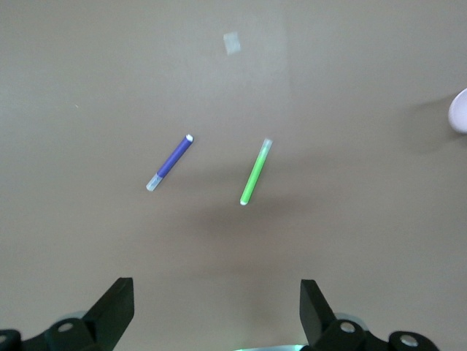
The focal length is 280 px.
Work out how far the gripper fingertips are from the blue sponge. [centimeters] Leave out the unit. not visible
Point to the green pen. [255, 173]
